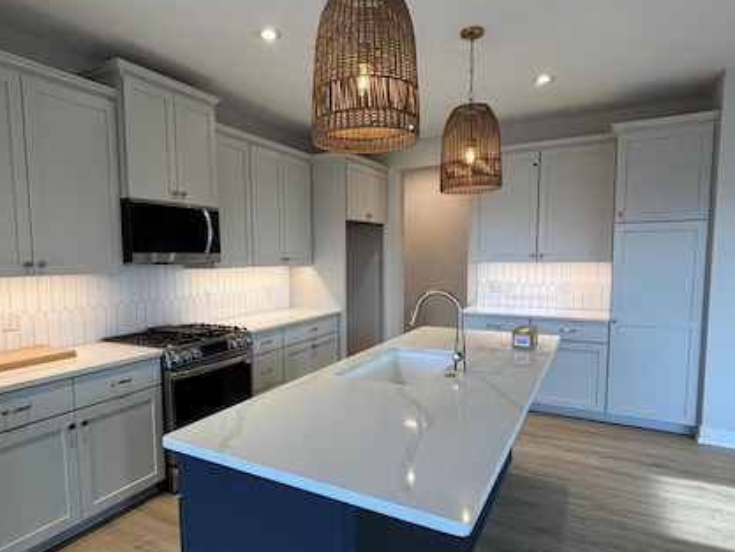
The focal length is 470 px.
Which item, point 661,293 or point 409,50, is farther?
point 661,293

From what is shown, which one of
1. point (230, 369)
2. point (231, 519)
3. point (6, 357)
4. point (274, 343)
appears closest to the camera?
point (231, 519)

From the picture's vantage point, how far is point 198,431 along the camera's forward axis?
140cm

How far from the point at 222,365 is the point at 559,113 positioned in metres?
3.69

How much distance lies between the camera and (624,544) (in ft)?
7.90

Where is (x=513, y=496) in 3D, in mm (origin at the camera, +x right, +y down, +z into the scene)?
(846, 1301, 2822)

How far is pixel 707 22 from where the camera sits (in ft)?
9.19

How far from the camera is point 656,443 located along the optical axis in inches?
145

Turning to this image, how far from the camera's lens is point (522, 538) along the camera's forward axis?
7.94 ft

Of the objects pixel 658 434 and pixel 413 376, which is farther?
pixel 658 434

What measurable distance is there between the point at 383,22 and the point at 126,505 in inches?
107

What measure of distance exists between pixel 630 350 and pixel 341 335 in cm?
247

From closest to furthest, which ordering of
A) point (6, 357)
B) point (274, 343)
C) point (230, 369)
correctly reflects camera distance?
point (6, 357)
point (230, 369)
point (274, 343)

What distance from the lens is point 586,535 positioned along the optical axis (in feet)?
8.09

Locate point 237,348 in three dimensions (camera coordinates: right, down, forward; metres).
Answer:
(-0.88, 0.48, 3.07)

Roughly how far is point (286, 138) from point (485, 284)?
99.2 inches

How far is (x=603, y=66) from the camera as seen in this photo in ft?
11.1

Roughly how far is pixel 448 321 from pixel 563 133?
2.83 meters

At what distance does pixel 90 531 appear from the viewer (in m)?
2.33

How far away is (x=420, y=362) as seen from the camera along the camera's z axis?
259 centimetres

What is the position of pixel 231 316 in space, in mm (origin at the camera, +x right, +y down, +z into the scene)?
(-1191, 357, 4020)

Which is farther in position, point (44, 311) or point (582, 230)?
point (582, 230)

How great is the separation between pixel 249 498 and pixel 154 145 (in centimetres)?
238
